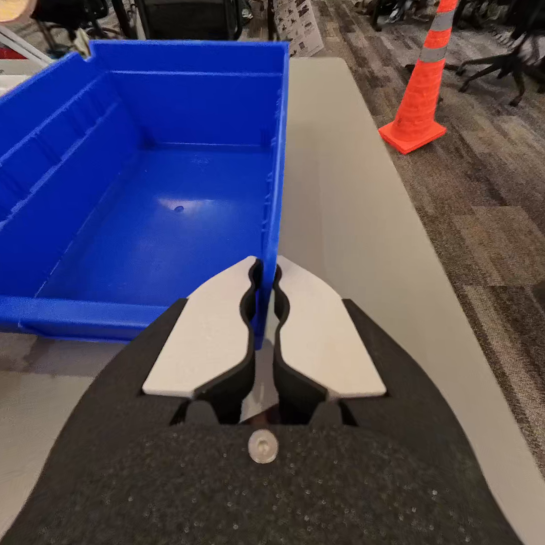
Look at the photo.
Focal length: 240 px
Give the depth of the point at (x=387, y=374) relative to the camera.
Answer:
6.8 cm
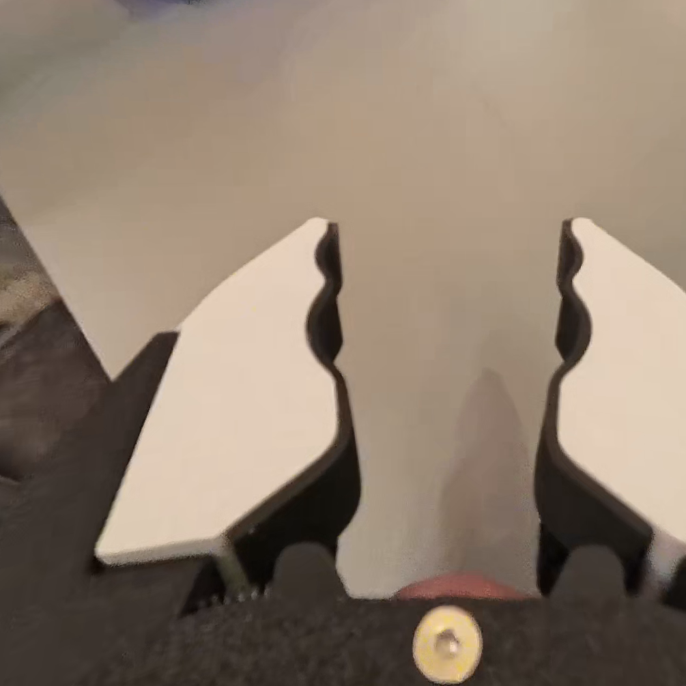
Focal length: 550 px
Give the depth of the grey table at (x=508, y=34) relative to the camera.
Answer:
27.1 cm
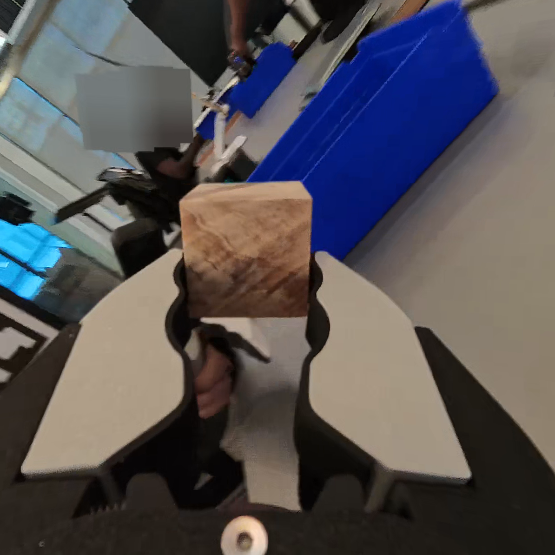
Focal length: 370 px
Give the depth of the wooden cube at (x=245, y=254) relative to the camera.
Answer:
11.5 cm
